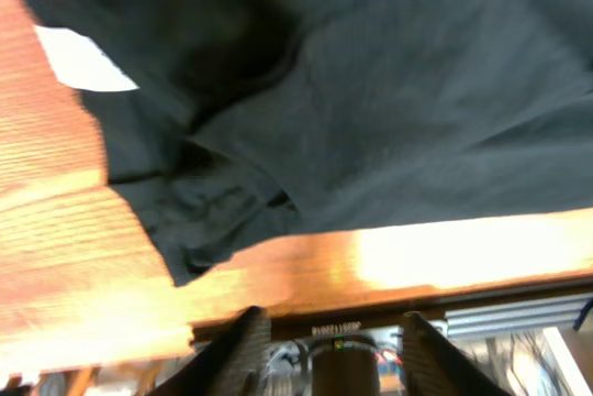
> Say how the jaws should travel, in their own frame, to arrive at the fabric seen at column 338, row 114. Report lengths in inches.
right 0.1 inches / up 1.2 inches / forward 4.3 inches
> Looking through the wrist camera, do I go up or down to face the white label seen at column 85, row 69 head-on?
up
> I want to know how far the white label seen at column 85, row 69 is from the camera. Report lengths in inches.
6.9 inches
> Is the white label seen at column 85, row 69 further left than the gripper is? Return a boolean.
true
